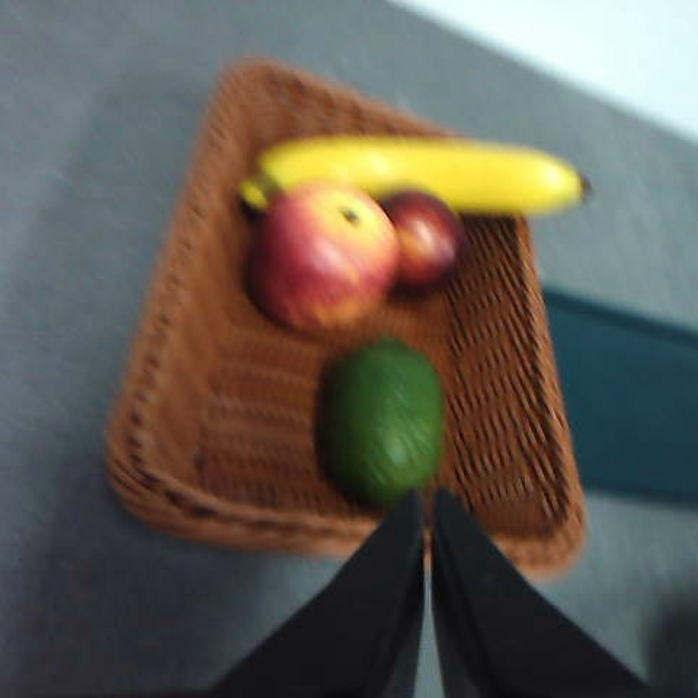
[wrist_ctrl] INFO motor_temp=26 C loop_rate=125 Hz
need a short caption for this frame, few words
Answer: Fruit in a wicker basket
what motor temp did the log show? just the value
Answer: 26 C
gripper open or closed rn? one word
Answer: Closed
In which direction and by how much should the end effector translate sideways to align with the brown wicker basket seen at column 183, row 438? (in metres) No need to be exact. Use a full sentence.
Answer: Measured left/right from the fingertips, the brown wicker basket seen at column 183, row 438 sits 0.10 m left.
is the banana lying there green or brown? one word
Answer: Yellow
